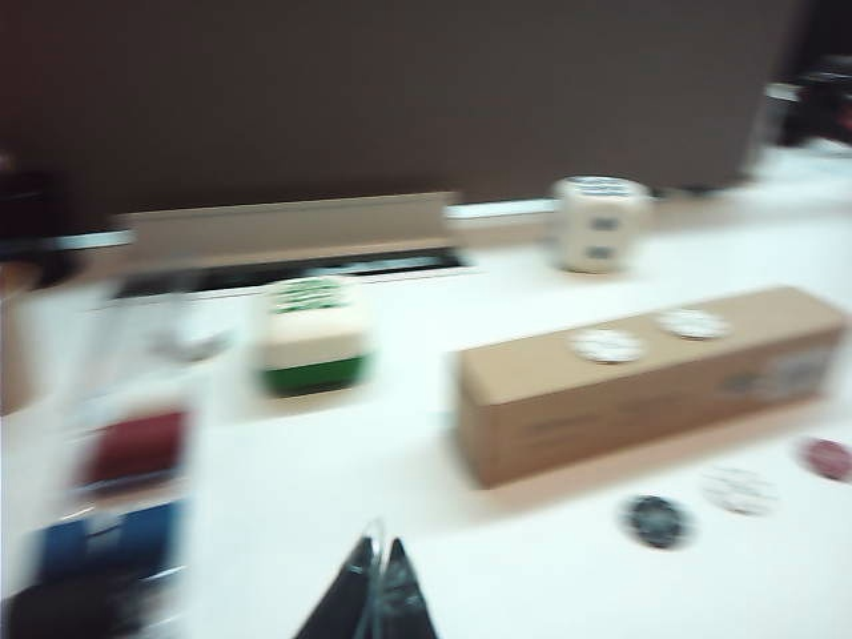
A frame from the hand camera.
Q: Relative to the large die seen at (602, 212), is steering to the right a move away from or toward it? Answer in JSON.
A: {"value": "toward"}
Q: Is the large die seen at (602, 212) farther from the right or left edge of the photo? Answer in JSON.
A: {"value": "left"}
